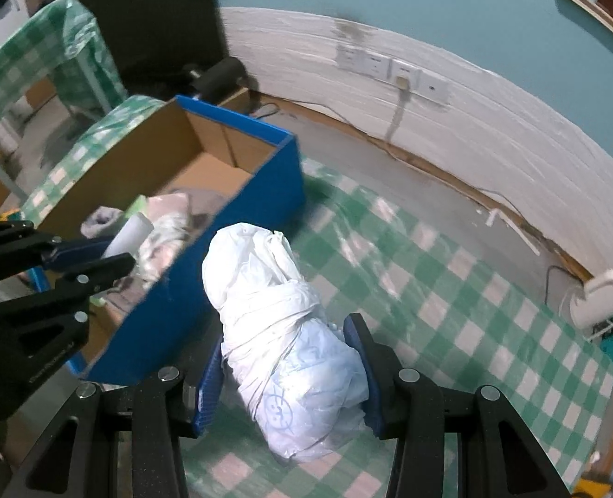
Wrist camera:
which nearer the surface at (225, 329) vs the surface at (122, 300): the surface at (225, 329)
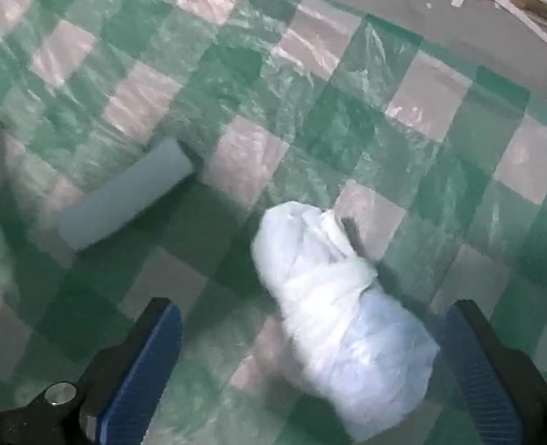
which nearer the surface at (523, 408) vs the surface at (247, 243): the surface at (523, 408)
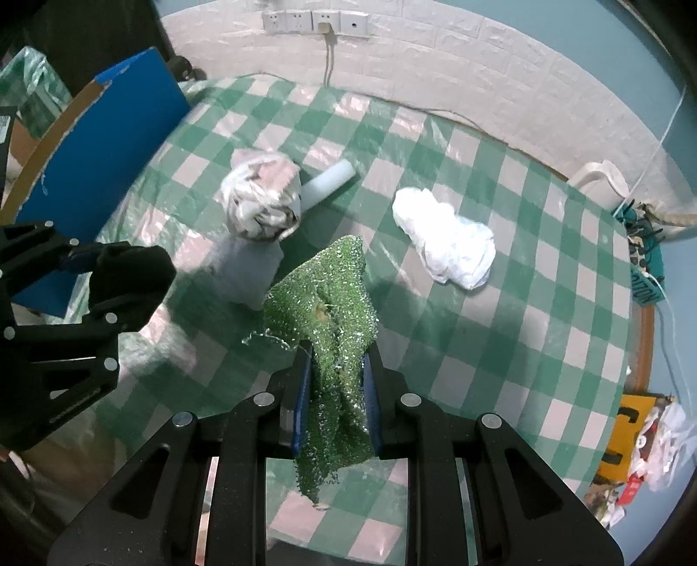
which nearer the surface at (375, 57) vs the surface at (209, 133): the surface at (209, 133)
